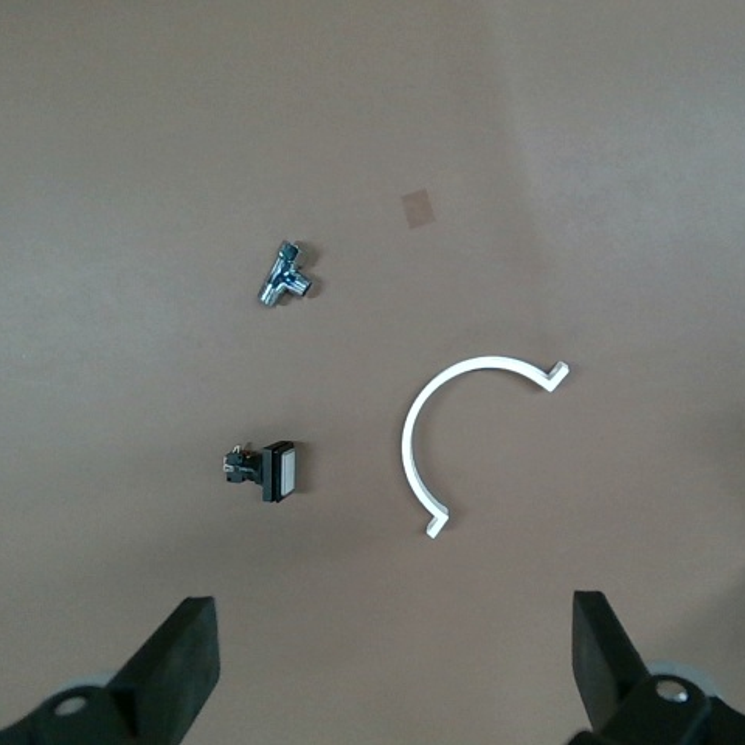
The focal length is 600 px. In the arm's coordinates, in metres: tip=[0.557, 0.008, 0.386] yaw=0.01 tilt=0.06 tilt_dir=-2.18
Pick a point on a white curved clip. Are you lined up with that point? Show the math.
White curved clip: pixel (550, 379)
Spot straight below the gripper: (440, 388)
Error right in the image ≈ 0.097 m
Error up in the image ≈ 0.009 m
Image right, in the arm's axes = (cos(yaw), sin(yaw)) = (cos(0.01), sin(0.01)) = (1.000, 0.010)
Image up, in the arm's axes = (-sin(yaw), cos(yaw)) = (-0.010, 1.000)
Move = error right * image right + error up * image up = 0.097 * (1.000, 0.010) + 0.009 * (-0.010, 1.000) = (0.097, 0.010) m
New position = tip + move = (0.557, 0.008) + (0.097, 0.010) = (0.654, 0.018) m
Length of the move = sqrt(0.097^2 + 0.010^2) = 0.098 m
Lined up (within 0.02 m)? 0.098 >= 0.02, so no
